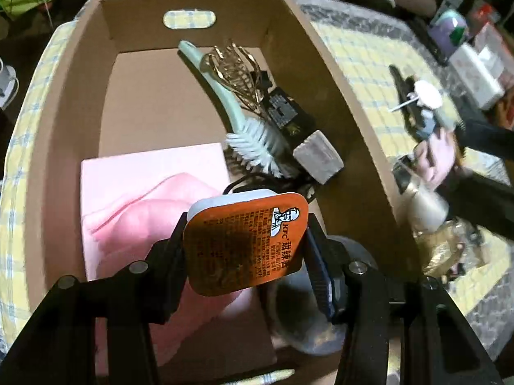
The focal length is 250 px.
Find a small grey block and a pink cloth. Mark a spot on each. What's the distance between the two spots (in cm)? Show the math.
Small grey block: at (318, 157), depth: about 18.8 cm
Pink cloth: at (135, 218), depth: about 13.3 cm
Difference across the image: about 12.4 cm
Depth difference = 18.8 - 13.3 = 5.5 cm
Straight-line distance = sqrt(difference across the image^2 + depth difference^2) = sqrt(12.4^2 + 5.5^2) = 13.6 cm
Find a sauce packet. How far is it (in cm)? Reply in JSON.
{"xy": [245, 242], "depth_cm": 9.1}
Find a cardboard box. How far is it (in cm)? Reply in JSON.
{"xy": [304, 61], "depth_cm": 23.3}
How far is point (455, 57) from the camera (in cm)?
46.3
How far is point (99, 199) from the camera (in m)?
0.155
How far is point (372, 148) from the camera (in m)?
0.166
